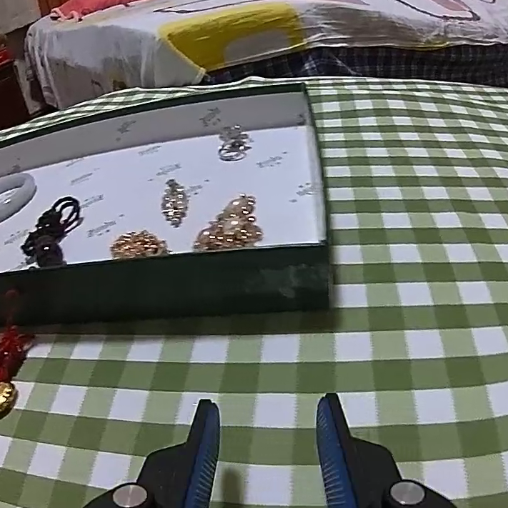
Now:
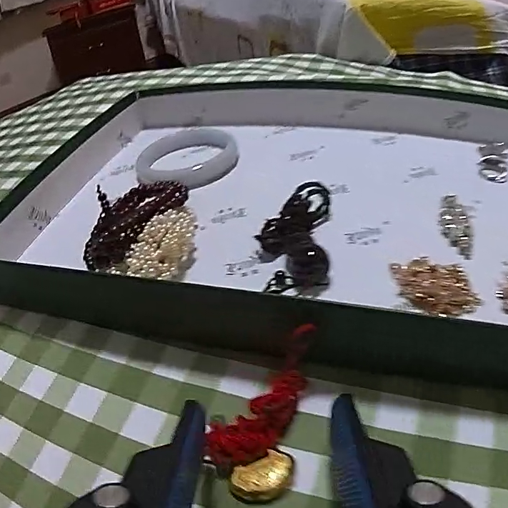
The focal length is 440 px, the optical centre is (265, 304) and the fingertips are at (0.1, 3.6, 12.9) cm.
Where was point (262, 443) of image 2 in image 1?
out of view
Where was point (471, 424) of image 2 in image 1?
[143, 346]
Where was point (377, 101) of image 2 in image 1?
[143, 119]
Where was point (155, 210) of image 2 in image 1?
out of view
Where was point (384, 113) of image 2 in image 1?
[151, 128]
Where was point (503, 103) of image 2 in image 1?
[248, 92]
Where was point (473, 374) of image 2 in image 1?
[139, 307]
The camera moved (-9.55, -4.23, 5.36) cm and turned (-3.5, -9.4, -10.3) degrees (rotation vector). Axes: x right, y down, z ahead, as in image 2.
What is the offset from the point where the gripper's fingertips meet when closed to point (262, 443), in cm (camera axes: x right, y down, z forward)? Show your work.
Match in image 1: out of view, so can't triangulate
Depth by eye: about 13.6 cm
Right of the camera = (x - centre x) * depth / focal length = (262 - 265) * 13.6 / 440 = -0.1 cm
Down from the camera = (y - centre y) * depth / focal length = (443 - 304) * 13.6 / 440 = 4.3 cm
Offset = (right, down, depth) - fingertips = (-0.1, 4.3, 13.6) - (0.1, 3.6, 12.9) = (-0.2, 0.7, 0.7) cm
Between the fingers? yes
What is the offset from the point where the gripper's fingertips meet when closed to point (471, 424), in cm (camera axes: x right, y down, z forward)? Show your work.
Match in image 1: (143, 346)
Lens distortion: too large to triangulate
Depth by eye: about 13.7 cm
Right of the camera: about 7.2 cm
Down from the camera: about 4.2 cm
Offset = (right, down, depth) - fingertips = (7.2, 4.2, 13.7) - (0.1, 3.6, 12.9) = (7.1, 0.6, 0.8) cm
Between the fingers? no
